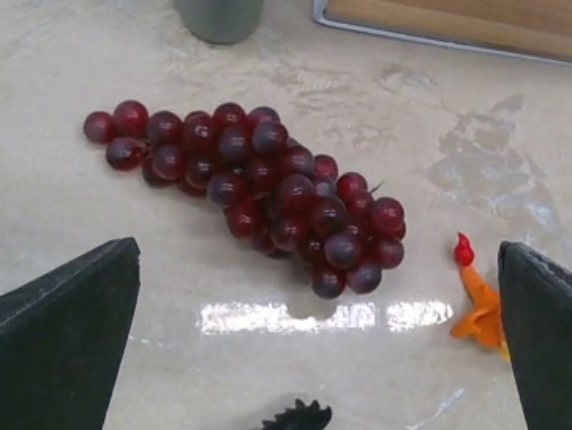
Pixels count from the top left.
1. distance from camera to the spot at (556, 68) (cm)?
48.0 cm
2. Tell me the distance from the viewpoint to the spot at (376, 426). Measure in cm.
36.9 cm
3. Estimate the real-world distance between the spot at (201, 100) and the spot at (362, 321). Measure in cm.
17.8 cm
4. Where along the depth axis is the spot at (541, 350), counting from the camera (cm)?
11.5 cm
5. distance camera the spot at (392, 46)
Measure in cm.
45.5 cm
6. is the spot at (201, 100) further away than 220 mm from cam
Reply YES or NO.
YES
